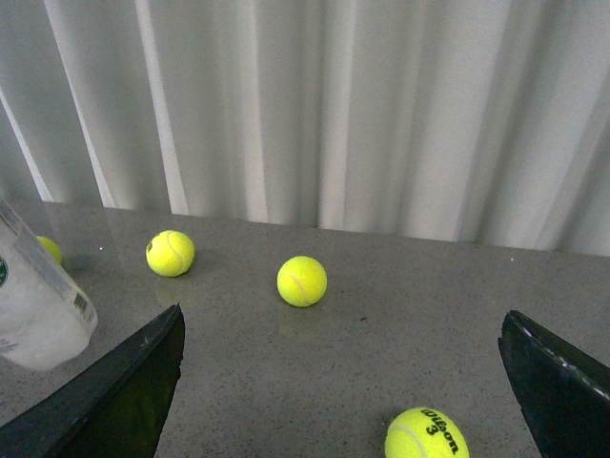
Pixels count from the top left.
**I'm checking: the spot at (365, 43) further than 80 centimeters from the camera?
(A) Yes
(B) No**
(B) No

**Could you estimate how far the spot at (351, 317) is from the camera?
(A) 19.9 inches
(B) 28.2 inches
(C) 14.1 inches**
(A) 19.9 inches

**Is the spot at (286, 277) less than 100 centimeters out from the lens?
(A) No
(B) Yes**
(B) Yes

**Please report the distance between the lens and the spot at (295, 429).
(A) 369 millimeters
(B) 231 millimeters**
(A) 369 millimeters

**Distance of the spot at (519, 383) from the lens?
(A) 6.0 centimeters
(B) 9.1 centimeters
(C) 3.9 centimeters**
(B) 9.1 centimeters

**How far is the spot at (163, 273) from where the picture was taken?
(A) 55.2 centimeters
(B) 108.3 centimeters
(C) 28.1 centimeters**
(A) 55.2 centimeters

